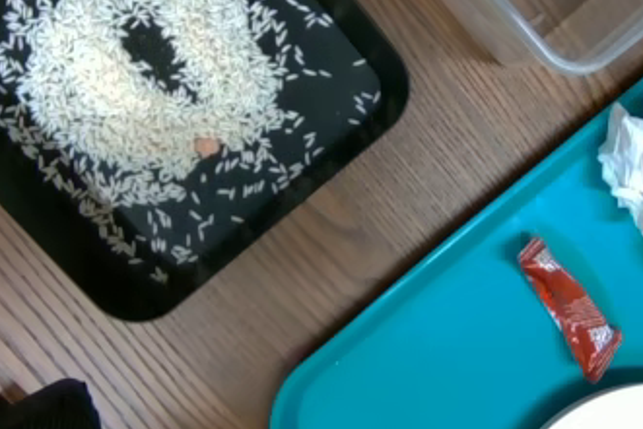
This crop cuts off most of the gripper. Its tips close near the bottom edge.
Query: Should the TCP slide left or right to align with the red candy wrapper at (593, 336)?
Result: The red candy wrapper at (593, 336)? right.
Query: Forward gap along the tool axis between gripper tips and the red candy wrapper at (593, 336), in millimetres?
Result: It's 207 mm.
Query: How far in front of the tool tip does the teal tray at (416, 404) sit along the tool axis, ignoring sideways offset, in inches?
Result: 7.8 in in the pointing direction.
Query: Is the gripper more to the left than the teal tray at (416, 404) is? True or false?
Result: True.
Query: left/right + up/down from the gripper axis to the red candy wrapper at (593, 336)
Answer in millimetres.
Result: Go 108 mm right and 153 mm down.
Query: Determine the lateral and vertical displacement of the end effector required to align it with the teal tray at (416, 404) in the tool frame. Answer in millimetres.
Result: It's 11 mm right and 194 mm down.
